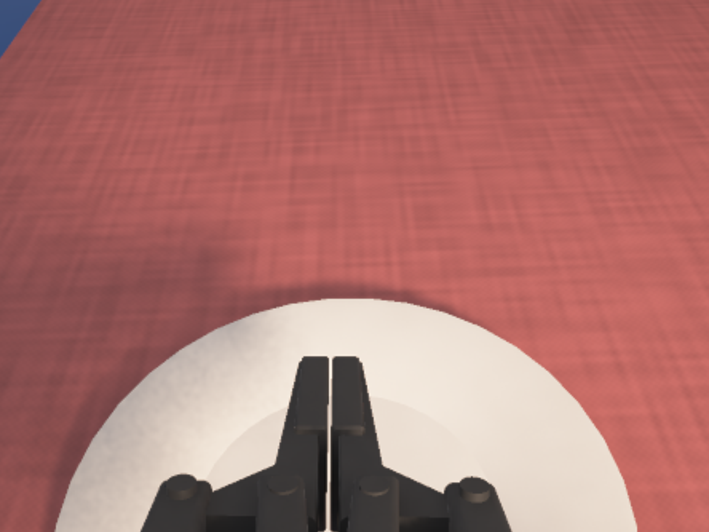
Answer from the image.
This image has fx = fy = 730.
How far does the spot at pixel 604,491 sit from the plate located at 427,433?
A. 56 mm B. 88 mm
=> A
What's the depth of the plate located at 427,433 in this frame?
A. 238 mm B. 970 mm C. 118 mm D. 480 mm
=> A
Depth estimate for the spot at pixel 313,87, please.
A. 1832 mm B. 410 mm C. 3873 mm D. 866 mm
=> B
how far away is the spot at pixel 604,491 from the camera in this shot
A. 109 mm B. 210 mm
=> B
